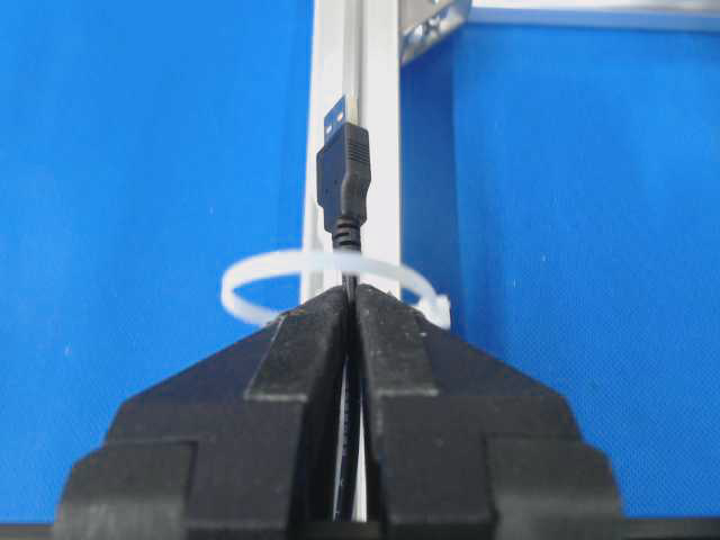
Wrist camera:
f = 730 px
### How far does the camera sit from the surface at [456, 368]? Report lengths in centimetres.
10.6 centimetres

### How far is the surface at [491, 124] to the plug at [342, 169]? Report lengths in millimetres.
133 millimetres

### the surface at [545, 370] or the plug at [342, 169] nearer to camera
the plug at [342, 169]

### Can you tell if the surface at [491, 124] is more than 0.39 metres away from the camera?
no

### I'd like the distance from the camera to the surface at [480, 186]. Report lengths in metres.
0.258 metres

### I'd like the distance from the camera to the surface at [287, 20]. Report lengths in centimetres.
29.2 centimetres

